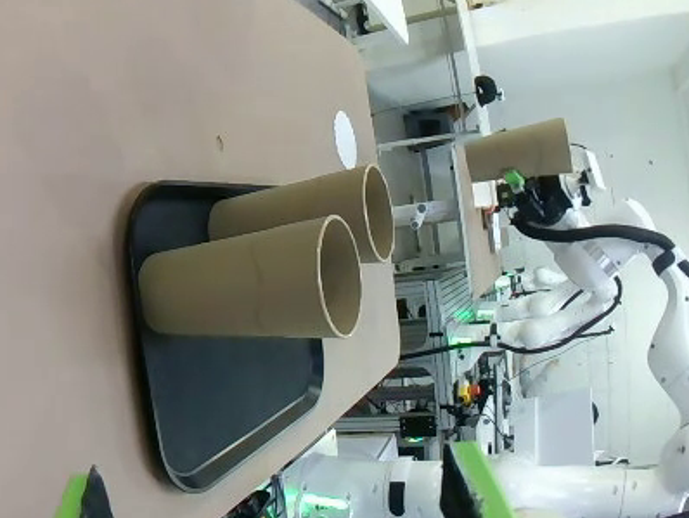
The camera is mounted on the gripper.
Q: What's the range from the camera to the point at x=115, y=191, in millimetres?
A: It's about 455 millimetres away.
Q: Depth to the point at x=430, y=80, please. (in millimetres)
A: I'd estimate 4110 millimetres.
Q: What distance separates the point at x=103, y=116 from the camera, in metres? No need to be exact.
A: About 0.45 metres from the camera.
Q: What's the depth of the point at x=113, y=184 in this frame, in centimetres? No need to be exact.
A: Roughly 45 centimetres.
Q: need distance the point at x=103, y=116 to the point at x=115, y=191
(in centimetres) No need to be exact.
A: Close to 6 centimetres.
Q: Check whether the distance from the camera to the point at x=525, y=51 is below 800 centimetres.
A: Yes
